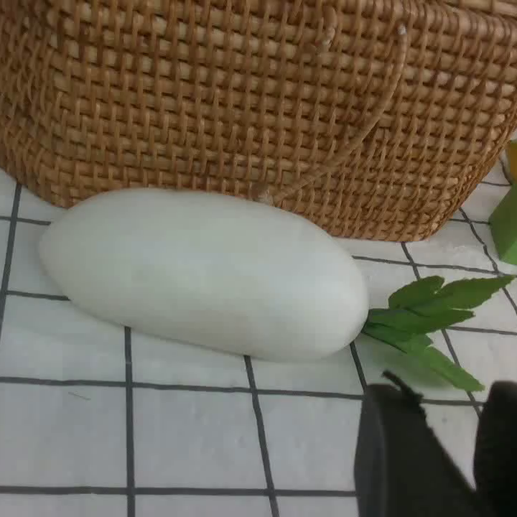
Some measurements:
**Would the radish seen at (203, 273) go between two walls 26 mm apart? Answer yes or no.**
No

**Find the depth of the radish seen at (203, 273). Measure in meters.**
0.225

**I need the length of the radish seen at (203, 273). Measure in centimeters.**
12.6

